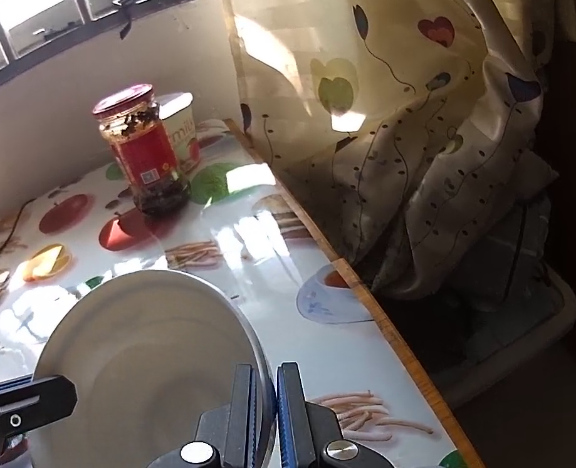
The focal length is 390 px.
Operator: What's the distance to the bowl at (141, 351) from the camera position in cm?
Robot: 15.1 cm
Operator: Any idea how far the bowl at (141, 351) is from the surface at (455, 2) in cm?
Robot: 46.5 cm
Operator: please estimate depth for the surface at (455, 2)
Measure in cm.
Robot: 36.0 cm
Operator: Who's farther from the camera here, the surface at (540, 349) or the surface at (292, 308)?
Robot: The surface at (540, 349)
